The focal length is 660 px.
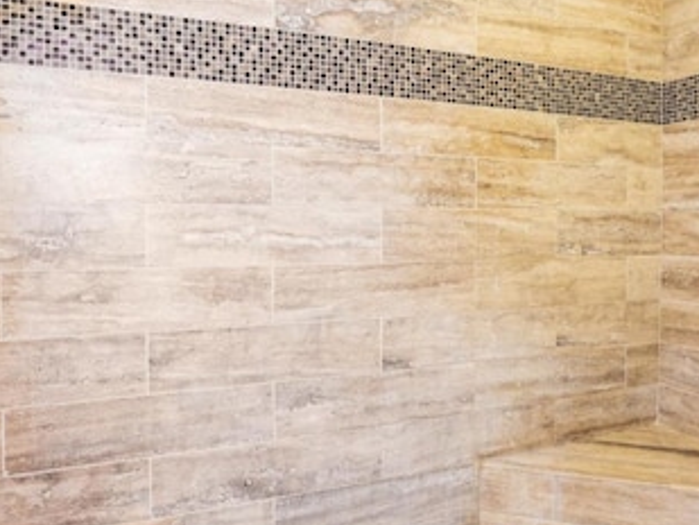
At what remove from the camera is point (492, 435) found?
2.28 metres

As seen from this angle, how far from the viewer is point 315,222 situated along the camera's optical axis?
202 cm

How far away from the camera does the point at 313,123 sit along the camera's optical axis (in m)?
2.01

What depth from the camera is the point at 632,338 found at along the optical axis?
8.24 ft

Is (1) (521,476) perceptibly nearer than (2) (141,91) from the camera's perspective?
No

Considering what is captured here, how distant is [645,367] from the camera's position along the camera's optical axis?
2544mm

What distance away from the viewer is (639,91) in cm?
249

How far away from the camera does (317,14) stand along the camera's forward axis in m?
2.01

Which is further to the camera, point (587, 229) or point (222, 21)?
point (587, 229)

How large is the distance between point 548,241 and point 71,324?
157cm

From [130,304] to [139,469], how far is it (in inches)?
18.2

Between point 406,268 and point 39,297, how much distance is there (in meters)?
1.06

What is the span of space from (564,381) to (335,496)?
936mm

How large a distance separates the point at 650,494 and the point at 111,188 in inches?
73.2

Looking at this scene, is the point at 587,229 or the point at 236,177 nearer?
the point at 236,177

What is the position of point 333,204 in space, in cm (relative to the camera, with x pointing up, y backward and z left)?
(18, -204, 4)

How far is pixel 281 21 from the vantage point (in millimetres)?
1968

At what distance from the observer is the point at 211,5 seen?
190cm

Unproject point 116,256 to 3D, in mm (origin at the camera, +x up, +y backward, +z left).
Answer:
(18, -1843, 630)

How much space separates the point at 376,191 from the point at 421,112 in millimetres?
310

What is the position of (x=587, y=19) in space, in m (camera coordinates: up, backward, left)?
(0.91, -2.38, -0.89)
